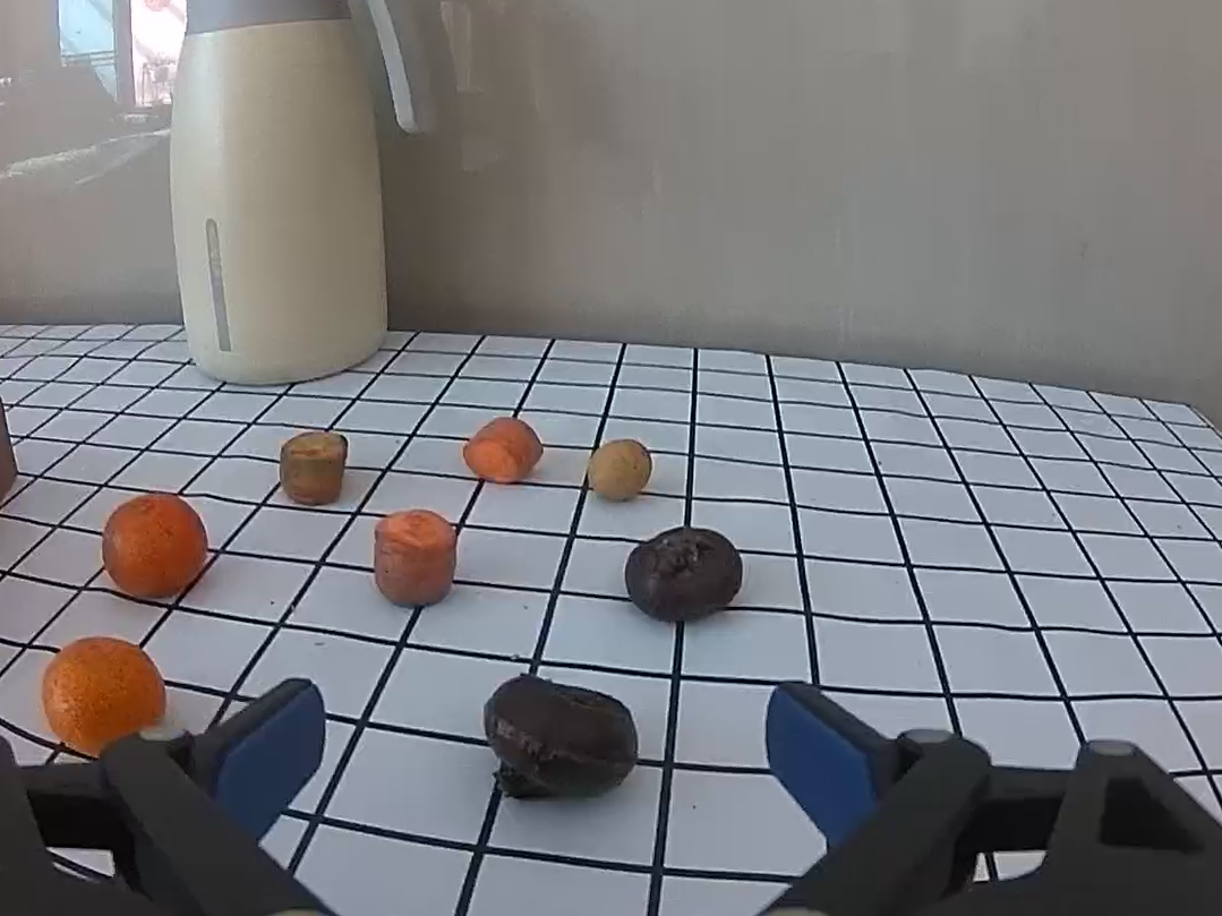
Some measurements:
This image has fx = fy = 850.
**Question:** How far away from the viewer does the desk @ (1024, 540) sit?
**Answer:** Around 34.5 cm

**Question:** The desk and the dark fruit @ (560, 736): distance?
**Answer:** Around 25.6 cm

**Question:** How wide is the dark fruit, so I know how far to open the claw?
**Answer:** Around 4.0 cm

